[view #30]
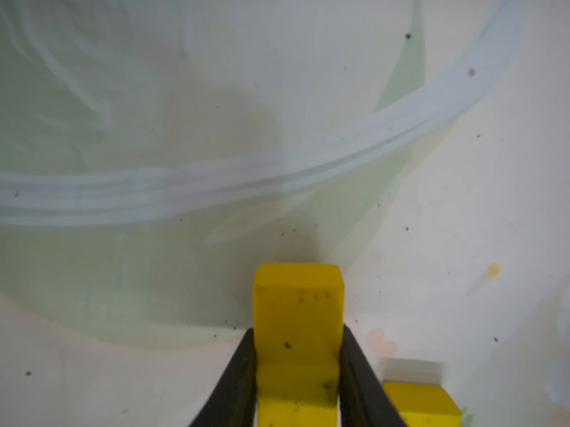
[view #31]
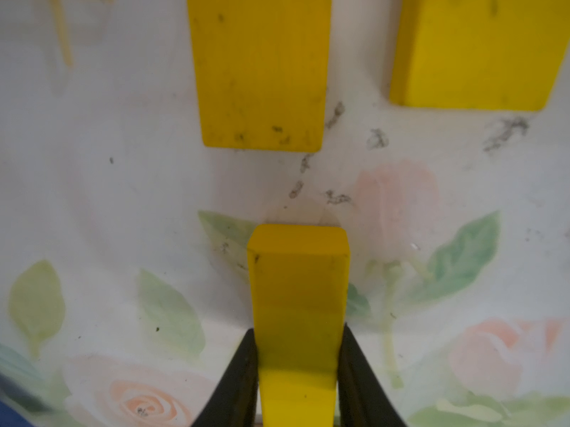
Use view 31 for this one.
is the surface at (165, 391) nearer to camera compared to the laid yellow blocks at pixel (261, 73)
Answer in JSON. {"estimate": false}
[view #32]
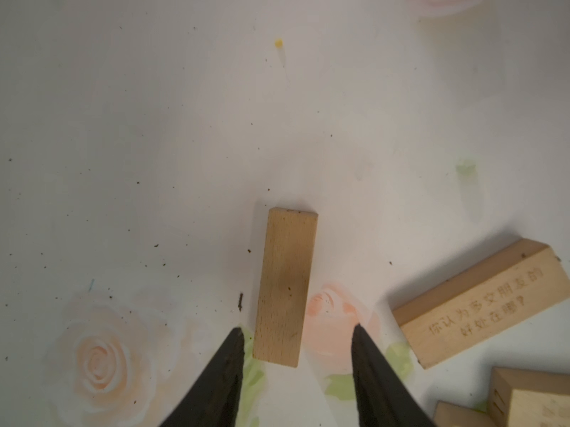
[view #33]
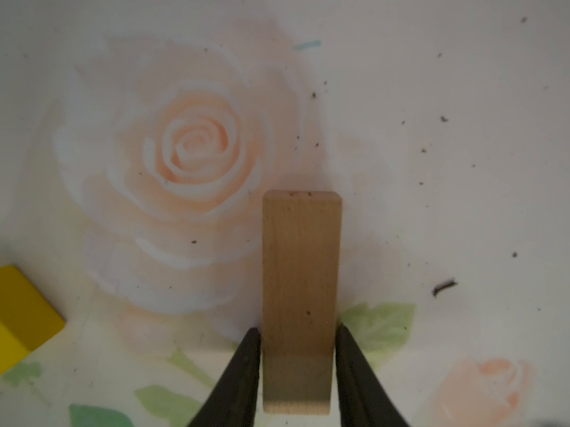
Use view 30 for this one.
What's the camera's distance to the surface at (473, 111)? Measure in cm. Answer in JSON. {"estimate_cm": 9.3}
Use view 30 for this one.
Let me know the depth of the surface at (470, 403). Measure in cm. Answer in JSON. {"estimate_cm": 11.7}
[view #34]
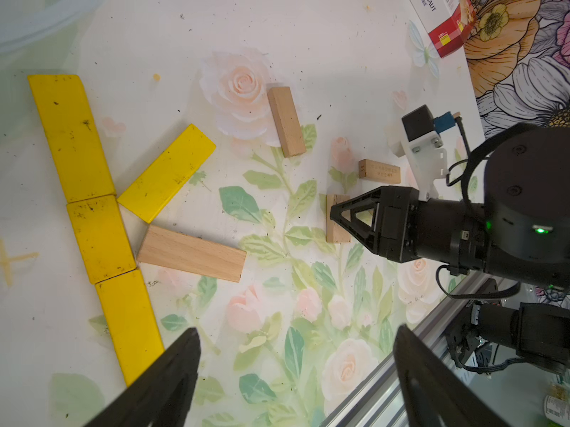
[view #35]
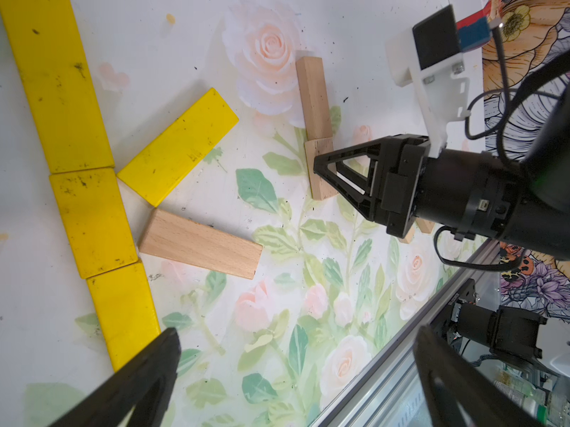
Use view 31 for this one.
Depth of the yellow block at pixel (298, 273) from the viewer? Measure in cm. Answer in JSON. {"estimate_cm": 7.0}
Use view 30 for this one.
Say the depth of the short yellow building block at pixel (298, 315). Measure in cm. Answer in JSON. {"estimate_cm": 8.0}
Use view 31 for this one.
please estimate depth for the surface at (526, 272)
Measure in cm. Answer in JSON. {"estimate_cm": 7.5}
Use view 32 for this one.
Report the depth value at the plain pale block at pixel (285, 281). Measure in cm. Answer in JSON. {"estimate_cm": 12.7}
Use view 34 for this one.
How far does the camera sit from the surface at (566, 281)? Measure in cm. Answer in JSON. {"estimate_cm": 15.4}
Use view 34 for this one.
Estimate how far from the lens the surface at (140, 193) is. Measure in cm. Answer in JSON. {"estimate_cm": 20.8}
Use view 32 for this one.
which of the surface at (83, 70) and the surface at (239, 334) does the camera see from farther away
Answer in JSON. {"estimate": "surface at (83, 70)"}
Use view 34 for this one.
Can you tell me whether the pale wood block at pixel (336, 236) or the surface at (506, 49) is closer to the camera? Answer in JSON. {"estimate": "pale wood block at pixel (336, 236)"}
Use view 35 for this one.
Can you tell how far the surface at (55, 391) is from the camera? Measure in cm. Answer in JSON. {"estimate_cm": 16.0}
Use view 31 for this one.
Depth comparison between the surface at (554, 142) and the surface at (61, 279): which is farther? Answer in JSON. {"estimate": "surface at (61, 279)"}
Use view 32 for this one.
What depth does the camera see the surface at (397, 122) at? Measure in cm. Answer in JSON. {"estimate_cm": 12.1}
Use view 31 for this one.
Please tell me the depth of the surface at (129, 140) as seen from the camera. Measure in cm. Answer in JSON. {"estimate_cm": 7.8}
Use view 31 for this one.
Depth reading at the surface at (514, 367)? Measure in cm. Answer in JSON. {"estimate_cm": 9.2}
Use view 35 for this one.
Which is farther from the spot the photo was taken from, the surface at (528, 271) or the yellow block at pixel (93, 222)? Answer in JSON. {"estimate": "surface at (528, 271)"}
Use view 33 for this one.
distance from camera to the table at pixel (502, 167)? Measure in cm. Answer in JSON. {"estimate_cm": 8.2}
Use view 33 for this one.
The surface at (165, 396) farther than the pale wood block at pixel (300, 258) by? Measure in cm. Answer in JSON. {"estimate_cm": 3.4}
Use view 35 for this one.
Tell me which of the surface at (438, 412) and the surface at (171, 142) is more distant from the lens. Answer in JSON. {"estimate": "surface at (171, 142)"}
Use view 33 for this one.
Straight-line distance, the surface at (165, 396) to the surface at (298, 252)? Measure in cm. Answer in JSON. {"estimate_cm": 9.1}
